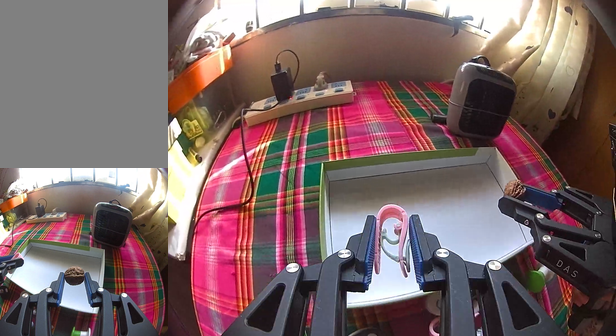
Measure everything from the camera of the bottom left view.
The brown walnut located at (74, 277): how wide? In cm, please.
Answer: 2.8 centimetres
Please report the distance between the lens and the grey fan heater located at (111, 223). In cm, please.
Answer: 18.5 centimetres
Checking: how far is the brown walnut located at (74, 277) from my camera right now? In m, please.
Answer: 0.106 metres
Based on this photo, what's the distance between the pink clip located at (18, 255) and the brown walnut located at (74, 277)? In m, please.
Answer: 0.132 metres
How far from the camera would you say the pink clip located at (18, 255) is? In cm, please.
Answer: 14.4 centimetres
